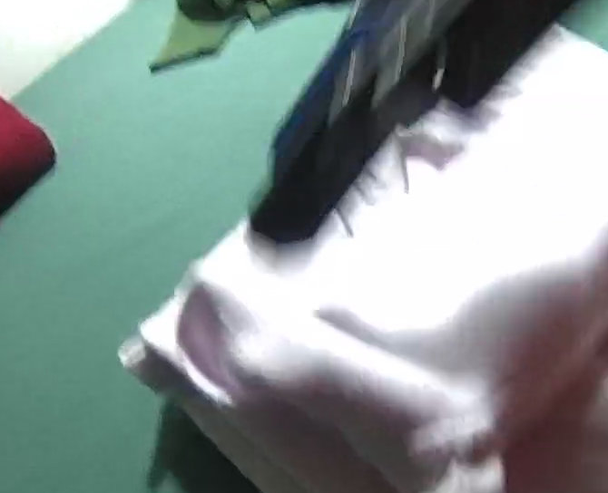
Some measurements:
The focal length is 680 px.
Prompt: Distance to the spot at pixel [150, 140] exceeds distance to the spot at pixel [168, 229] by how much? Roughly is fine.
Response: Around 0.09 meters.

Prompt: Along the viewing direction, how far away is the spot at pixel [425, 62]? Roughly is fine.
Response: Around 0.11 meters.

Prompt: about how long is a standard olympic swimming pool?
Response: 50 metres

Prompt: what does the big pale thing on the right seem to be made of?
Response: soft fabric

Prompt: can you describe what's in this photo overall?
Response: it's a blurry close-up of a pale pinkish-white bundle of soft material on a flat green surface. a long dark object reaches in over it from the top right. there's also something red at the left edge and a green piece near the top.

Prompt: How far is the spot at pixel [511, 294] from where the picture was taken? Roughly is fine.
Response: Around 0.19 meters.

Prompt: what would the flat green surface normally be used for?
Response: it's for putting things on.

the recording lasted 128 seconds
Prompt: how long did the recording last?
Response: 128 seconds

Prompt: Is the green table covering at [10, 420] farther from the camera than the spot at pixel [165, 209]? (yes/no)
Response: No.

